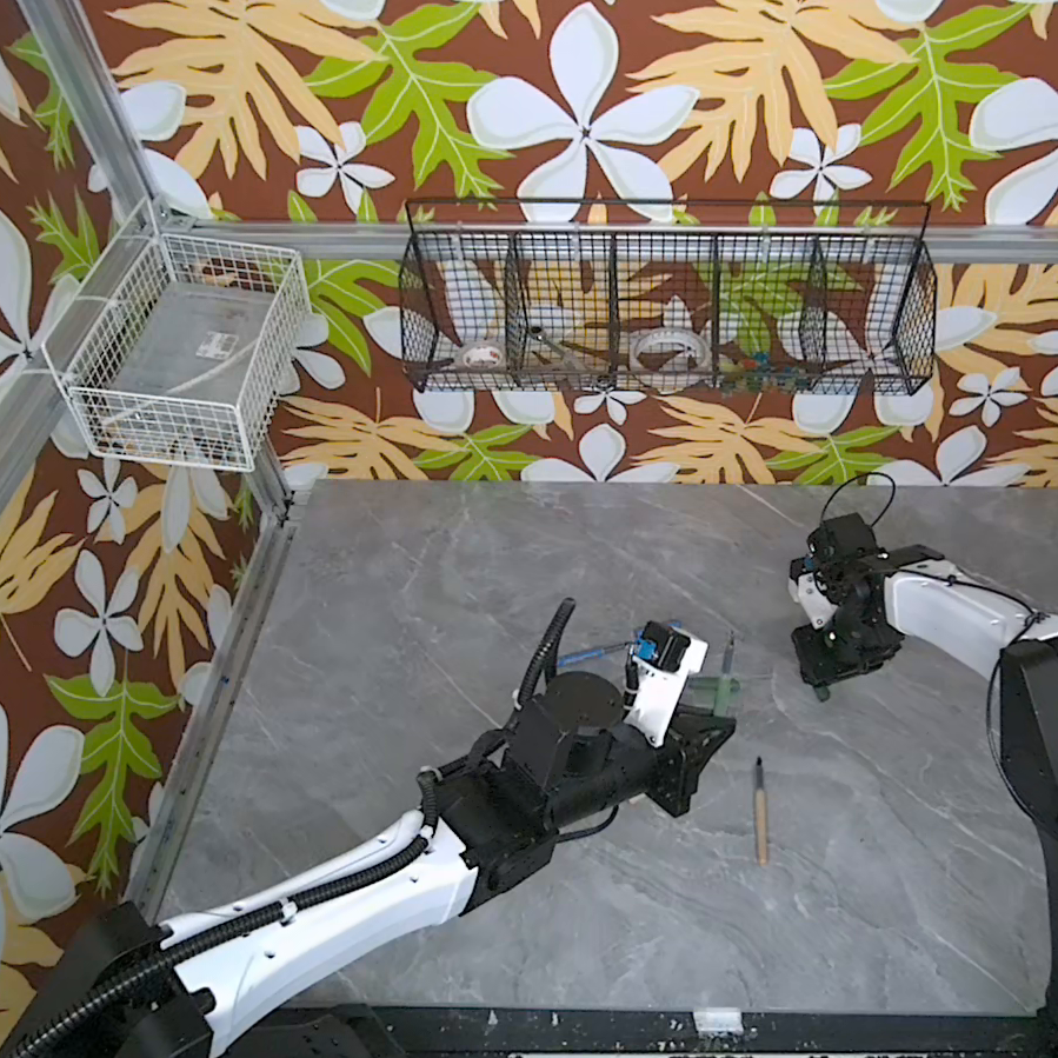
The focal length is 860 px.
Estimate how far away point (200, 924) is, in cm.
45.6
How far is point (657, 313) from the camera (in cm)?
100.0
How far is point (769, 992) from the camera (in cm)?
82.2
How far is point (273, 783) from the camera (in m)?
0.954
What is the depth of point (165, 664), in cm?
100.4
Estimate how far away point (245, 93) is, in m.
0.851
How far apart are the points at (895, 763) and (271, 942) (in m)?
0.701
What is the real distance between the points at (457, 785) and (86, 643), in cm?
49.3
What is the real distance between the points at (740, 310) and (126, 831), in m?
0.888
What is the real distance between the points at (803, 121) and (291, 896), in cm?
82.3
